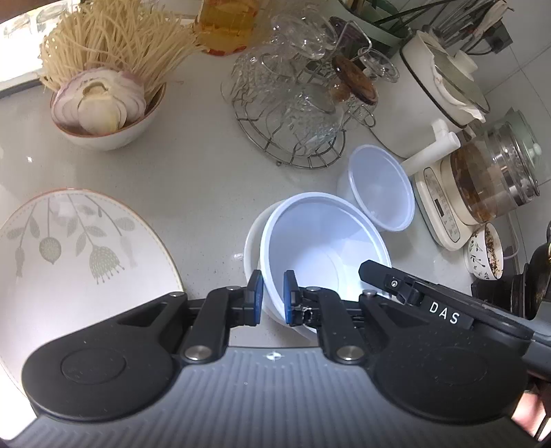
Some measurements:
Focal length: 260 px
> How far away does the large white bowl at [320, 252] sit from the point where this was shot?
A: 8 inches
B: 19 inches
A
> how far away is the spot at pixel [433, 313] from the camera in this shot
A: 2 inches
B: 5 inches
B
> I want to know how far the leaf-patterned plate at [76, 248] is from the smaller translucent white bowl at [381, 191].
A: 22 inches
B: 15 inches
B
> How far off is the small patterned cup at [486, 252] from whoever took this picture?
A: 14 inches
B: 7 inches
A
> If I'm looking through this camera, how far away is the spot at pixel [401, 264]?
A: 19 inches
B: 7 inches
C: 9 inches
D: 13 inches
D
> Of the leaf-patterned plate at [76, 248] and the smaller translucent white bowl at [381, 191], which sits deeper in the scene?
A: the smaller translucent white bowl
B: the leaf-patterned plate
A
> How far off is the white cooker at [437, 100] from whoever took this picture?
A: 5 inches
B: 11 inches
B
